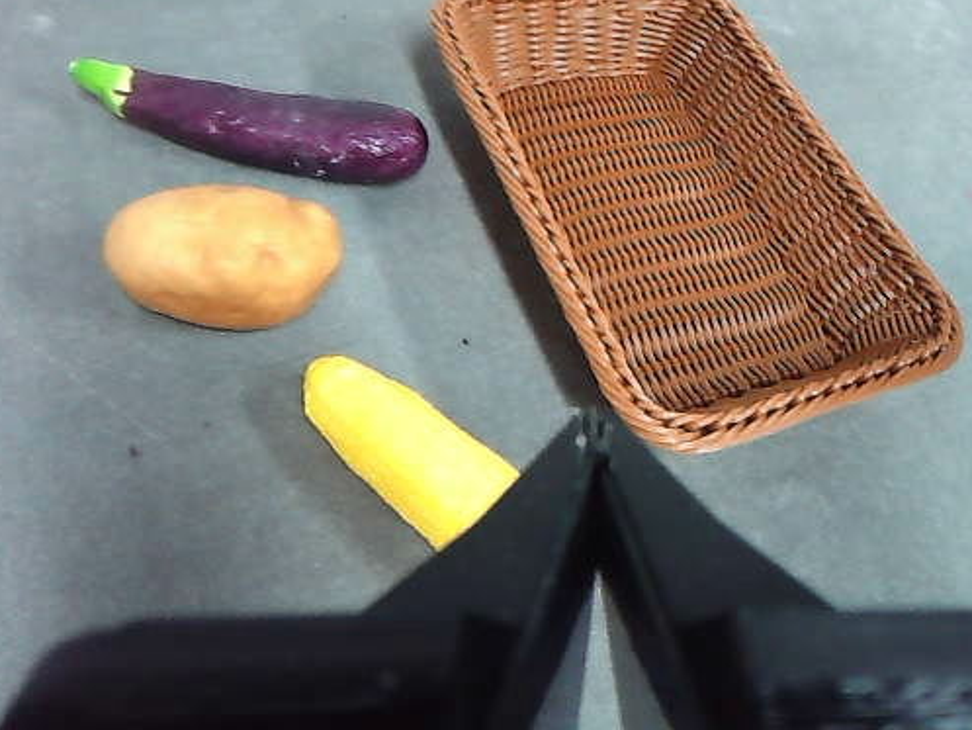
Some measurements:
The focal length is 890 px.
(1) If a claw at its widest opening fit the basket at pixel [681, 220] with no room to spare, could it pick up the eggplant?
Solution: yes
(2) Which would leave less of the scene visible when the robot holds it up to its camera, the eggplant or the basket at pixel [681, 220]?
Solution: the basket
